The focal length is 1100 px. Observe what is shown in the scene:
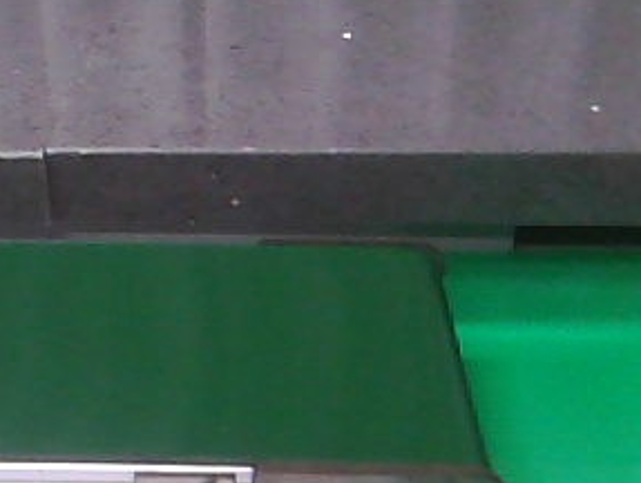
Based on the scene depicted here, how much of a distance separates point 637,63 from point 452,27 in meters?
0.111

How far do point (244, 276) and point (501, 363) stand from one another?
14.7cm

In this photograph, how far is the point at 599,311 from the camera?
22.03 inches

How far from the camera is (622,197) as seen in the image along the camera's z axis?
0.532 metres

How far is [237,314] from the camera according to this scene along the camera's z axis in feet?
1.424

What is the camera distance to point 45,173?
512 mm

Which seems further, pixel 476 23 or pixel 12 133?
pixel 476 23

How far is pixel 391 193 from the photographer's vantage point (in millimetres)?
527

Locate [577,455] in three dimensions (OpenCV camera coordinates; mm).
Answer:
(107, 90, 477)

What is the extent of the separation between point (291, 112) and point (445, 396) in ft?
0.693

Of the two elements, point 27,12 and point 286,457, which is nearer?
point 286,457

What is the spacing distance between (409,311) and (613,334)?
157 mm

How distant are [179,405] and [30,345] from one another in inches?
2.76

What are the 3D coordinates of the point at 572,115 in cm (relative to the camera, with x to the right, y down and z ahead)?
(12.0, -6.0, 56.0)

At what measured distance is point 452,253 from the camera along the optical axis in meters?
0.556

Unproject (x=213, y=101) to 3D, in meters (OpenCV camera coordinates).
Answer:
(-0.055, -0.072, 0.568)

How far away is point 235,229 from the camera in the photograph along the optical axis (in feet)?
1.750

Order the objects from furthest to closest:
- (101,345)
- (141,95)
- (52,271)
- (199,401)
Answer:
(141,95)
(52,271)
(101,345)
(199,401)

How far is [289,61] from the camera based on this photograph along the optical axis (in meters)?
0.625

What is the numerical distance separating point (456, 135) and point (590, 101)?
0.082 m

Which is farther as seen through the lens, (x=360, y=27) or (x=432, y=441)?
(x=360, y=27)

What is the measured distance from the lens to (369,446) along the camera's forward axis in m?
0.367

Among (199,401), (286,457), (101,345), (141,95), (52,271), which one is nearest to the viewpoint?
(286,457)
